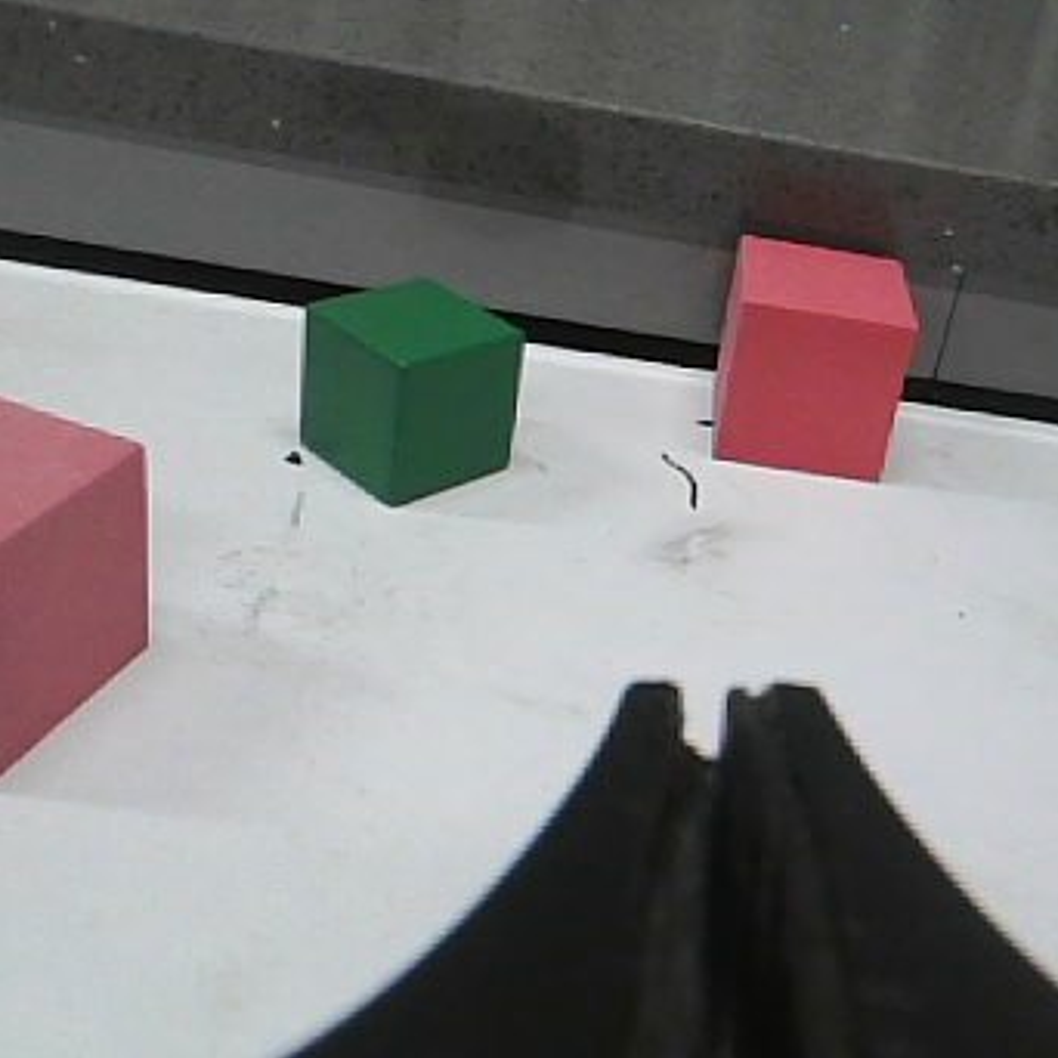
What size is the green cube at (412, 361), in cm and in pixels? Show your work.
Real size ≈ 7.0 cm
Edge pixels: (406, 500), (416, 284)
Size in pixels = √((416 − 406)² + (500 − 284)²) = 216 px
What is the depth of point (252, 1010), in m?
0.30
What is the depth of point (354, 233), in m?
0.56
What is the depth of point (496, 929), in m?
0.08
